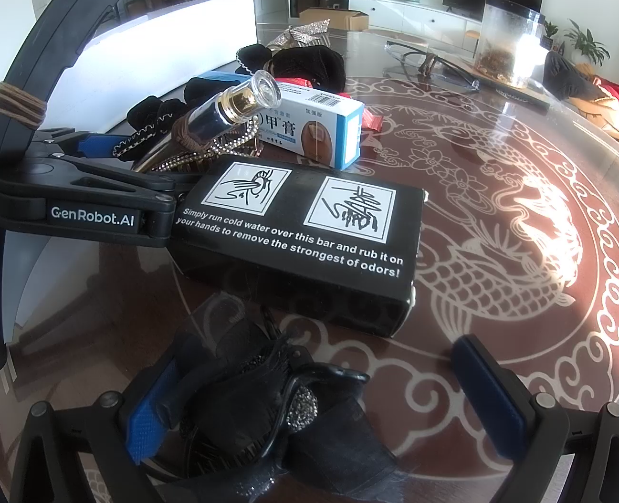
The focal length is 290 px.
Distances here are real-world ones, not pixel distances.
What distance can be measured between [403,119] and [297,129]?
0.331 feet

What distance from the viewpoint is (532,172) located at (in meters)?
0.17

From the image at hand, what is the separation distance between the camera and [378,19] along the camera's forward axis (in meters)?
1.94

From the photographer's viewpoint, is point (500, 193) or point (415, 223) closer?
point (415, 223)

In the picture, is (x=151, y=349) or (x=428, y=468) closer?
(x=428, y=468)

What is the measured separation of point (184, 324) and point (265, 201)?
0.212ft

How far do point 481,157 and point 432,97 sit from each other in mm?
102

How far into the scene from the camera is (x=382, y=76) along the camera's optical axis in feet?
0.90

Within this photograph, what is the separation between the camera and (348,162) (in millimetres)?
170

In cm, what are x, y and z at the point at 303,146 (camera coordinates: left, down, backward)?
(0.4, -6.5, -17.2)

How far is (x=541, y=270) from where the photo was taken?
124 millimetres

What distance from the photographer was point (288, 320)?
0.12 m

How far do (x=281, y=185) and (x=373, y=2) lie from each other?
2.83 meters

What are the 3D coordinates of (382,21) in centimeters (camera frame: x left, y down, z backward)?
(-62.2, -204.6, -193.0)

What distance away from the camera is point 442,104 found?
23.3cm

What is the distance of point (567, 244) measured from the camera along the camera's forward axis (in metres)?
0.13

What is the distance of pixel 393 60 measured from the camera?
31.6cm

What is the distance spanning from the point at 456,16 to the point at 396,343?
266.4cm

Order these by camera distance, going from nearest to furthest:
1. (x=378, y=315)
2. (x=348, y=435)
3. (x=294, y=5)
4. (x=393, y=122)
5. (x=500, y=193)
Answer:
1. (x=348, y=435)
2. (x=378, y=315)
3. (x=500, y=193)
4. (x=393, y=122)
5. (x=294, y=5)

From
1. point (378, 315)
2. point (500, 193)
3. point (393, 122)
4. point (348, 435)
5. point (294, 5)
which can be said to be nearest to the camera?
point (348, 435)

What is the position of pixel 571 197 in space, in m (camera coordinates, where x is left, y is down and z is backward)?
(-0.207, -0.042, -0.158)

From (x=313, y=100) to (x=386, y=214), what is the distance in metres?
0.09
